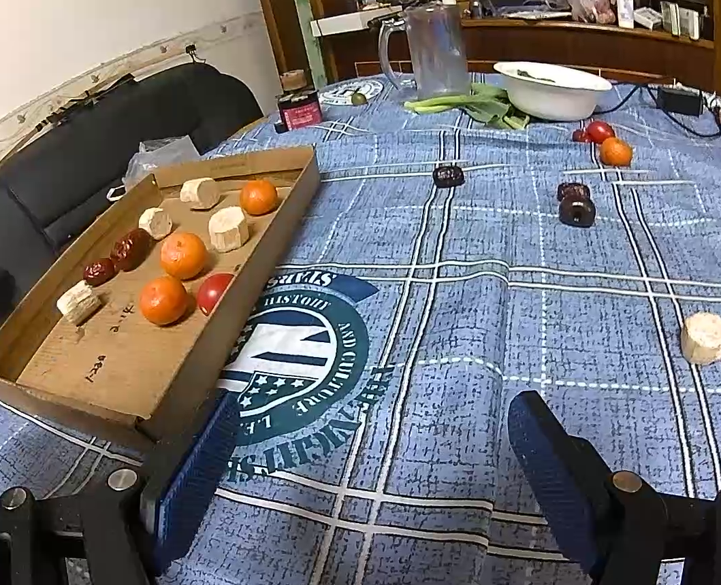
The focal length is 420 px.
**Estimate, in the real 3D scene, the distance from the black charger @ (679,100) to the pale chunk @ (706,338). Use centimetres. Return JSON.**
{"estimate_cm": 49.1}

**Distance of the black charger @ (679,100) from the lens? Use centimetres. Return JSON.**
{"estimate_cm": 42.1}

**The shallow cardboard tray @ (59,377) is how far from the camera? Use centimetres. Return JSON.**
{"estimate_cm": 23.8}

**What distance separates the point at (615,368) from the camera? Use centimetres. Return JSON.**
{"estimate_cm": 17.5}

**Less than 13cm between the lens and the point at (99,426)? Return JSON.**
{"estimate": false}

**If you measured straight from the small red jar @ (299,112) to the white bowl @ (553,88) with a ruler, what would you get? Use centimetres. Return JSON.**
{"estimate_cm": 32.8}

**How far away from the viewer does the small red jar @ (299,112) sit? Use centimetres. Return JSON.**
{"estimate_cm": 52.6}

**Check whether the distance from the camera to the point at (88,333) is below 40cm. Return JSON.**
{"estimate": true}

